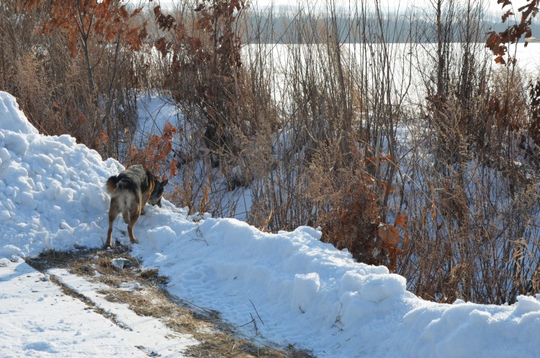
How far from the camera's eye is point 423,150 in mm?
14195

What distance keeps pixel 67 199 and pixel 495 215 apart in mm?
5674

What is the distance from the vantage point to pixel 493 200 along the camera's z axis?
1725 cm

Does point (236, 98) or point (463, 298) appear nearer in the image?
point (463, 298)

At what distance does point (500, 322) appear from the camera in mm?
7457

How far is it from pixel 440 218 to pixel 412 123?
171 centimetres

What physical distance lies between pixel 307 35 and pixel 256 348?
32.7 feet

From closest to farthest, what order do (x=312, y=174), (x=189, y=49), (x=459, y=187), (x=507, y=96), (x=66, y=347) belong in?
(x=66, y=347) < (x=459, y=187) < (x=312, y=174) < (x=507, y=96) < (x=189, y=49)

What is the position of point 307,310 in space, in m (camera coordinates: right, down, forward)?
(0.30, 1.04, 9.33)

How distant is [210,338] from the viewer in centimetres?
853

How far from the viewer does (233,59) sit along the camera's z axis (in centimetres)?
2239

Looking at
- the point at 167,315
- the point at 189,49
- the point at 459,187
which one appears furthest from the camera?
the point at 189,49

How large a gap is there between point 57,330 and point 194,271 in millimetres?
3013

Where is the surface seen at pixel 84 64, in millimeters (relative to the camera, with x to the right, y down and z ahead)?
(-3962, -2447, 25219)

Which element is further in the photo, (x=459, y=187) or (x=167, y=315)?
(x=459, y=187)

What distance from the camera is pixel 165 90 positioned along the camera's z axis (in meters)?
26.7

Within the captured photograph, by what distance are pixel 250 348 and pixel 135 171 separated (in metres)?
5.26

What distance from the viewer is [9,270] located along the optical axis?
1070 cm

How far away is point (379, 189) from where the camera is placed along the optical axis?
1350 cm

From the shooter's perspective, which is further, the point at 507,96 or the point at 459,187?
the point at 507,96

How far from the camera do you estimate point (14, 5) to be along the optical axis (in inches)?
1104

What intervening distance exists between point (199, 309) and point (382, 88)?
5128 millimetres

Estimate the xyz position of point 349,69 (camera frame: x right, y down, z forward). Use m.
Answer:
(1.14, -1.57, 16.87)
